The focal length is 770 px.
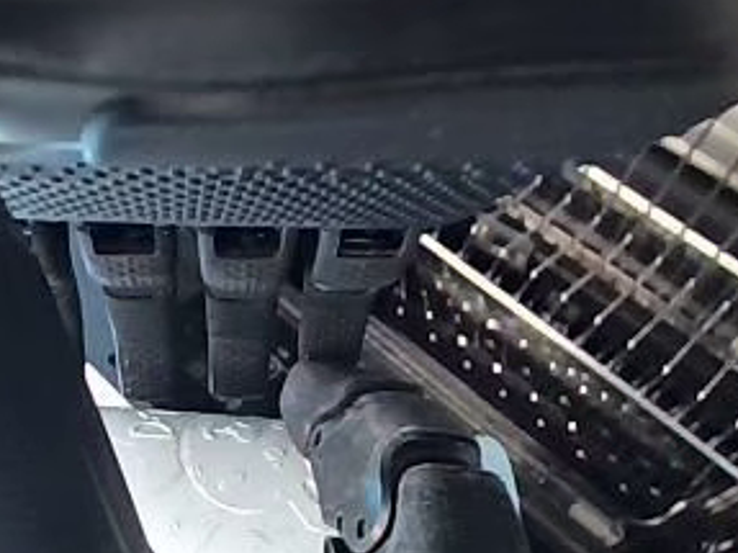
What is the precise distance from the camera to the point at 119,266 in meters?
0.119

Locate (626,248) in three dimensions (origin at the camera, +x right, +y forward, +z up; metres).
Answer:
(0.145, 0.505, 0.014)

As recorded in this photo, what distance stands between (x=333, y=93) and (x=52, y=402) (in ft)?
0.102

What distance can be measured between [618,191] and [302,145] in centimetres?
48.6

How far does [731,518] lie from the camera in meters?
0.413

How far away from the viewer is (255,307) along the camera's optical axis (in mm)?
131

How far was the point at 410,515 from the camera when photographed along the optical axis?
11.2cm

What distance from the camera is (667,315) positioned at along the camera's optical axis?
1.593 feet

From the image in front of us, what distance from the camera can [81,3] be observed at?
0.044 meters

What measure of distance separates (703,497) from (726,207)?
0.171 m

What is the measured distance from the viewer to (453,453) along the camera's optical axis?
0.395 feet

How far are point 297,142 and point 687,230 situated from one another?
0.482 metres

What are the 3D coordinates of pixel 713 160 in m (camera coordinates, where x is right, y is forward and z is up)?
(0.190, 0.508, 0.062)

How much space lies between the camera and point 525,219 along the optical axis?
52.0 cm

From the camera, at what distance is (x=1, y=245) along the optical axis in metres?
0.055

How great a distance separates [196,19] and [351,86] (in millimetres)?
11

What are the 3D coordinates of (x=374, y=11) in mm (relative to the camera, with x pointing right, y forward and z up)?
(0, 49, 15)
